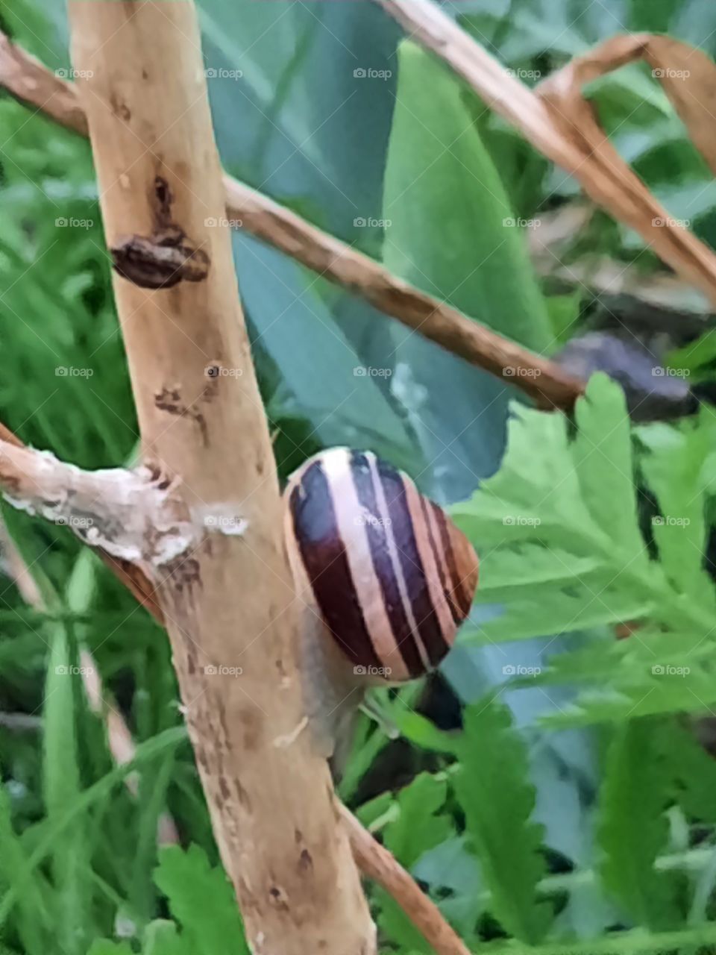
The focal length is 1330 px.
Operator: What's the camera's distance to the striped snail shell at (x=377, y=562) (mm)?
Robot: Roughly 126 mm
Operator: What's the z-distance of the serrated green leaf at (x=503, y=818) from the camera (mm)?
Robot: Roughly 131 mm
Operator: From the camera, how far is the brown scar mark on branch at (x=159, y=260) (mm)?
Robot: Roughly 117 mm
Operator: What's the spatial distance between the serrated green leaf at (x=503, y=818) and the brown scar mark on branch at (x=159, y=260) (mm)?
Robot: Roughly 63 mm
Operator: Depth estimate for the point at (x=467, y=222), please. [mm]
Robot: Roughly 131 mm
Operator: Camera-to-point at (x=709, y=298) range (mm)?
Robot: Roughly 132 mm
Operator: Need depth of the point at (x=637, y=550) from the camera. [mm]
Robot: Roughly 131 mm
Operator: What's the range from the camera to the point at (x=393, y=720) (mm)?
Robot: Roughly 132 mm
